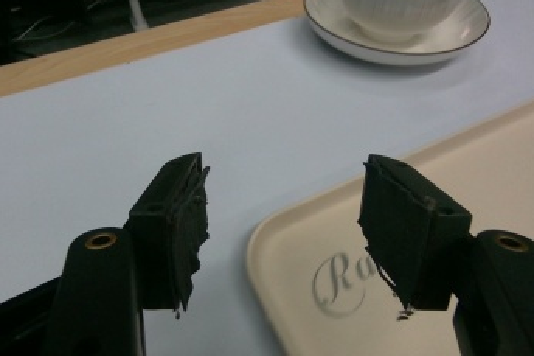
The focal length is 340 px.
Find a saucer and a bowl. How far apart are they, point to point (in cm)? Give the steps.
Saucer: at (455, 36), depth ~ 32.8 cm
Bowl: at (396, 10), depth ~ 28.5 cm
Difference across the image ~ 7.7 cm
Depth difference = 32.8 - 28.5 = 4.3 cm
Distance = sqrt(difference across the image**2 + depth difference**2) = sqrt(7.7**2 + 4.3**2) = 8.8 cm
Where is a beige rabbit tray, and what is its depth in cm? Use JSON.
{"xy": [508, 165], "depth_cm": 24.3}
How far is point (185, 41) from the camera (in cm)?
40.5
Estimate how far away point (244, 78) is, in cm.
32.1
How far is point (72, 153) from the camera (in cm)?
26.5
